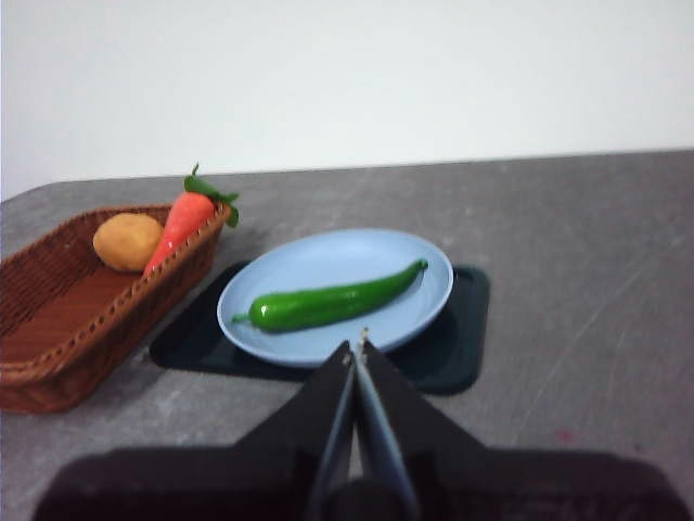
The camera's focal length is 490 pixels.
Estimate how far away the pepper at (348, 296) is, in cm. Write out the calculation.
Real size ≈ 15.7 cm
Edges: (232, 322), (415, 282)
Size in pixels = sqrt((415 - 232)^2 + (322 - 282)^2) = 187 px
Depth = focal length * real size / size in pixels = 490 * 15.7 / 187 = 41.1 cm
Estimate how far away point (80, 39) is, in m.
0.796
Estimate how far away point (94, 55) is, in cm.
80.6
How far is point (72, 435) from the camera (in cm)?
33.9
